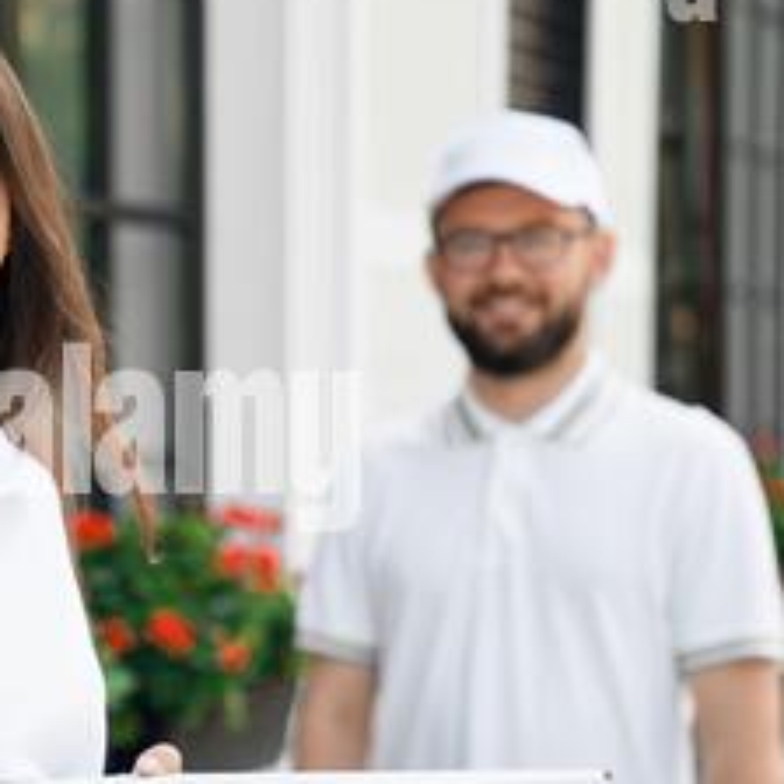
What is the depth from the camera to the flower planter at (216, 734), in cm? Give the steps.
Edges: (183, 767), (291, 706)
True size across the line of sight ≈ 22.1 cm
Apparent size = √((291 - 183)² + (767 - 706)²) = 124 px
Focal length ≈ 4500 px
Distance = focal length · true size / apparent size = 4500 · 22.1 / 124 = 802.0 cm
